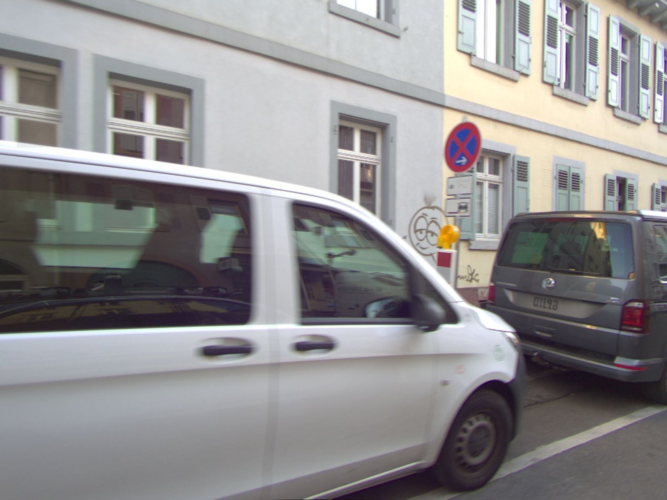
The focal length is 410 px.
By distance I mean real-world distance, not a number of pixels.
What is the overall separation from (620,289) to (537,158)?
5.99 m

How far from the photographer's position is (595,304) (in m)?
4.30

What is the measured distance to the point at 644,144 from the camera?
12083 millimetres

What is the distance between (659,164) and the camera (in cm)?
1263

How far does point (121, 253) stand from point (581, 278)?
175 inches

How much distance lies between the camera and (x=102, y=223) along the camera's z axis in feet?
4.93

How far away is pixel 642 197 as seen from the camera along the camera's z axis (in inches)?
476

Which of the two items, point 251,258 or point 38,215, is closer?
point 38,215

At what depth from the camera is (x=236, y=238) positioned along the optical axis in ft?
6.03

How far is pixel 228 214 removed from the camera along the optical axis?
1.82m

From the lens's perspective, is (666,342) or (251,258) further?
(666,342)

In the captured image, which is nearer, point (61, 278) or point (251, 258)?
point (61, 278)

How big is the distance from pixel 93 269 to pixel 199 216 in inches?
18.4

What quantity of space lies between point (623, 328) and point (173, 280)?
14.2 feet

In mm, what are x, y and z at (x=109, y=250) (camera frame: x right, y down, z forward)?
(-835, 2, 1502)

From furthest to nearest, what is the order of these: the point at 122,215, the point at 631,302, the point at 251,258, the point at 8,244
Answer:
the point at 631,302 → the point at 251,258 → the point at 122,215 → the point at 8,244

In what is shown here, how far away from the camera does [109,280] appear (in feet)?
5.00

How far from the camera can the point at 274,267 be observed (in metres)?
1.92

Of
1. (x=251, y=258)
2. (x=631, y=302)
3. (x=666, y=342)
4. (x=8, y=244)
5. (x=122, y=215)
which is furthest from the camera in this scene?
(x=666, y=342)

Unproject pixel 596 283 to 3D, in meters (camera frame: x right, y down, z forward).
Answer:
(2.68, 0.33, 4.27)

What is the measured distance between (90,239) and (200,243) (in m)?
0.40

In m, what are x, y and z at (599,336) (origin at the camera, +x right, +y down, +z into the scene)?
(2.66, 0.84, 4.20)

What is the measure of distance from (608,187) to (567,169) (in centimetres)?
196
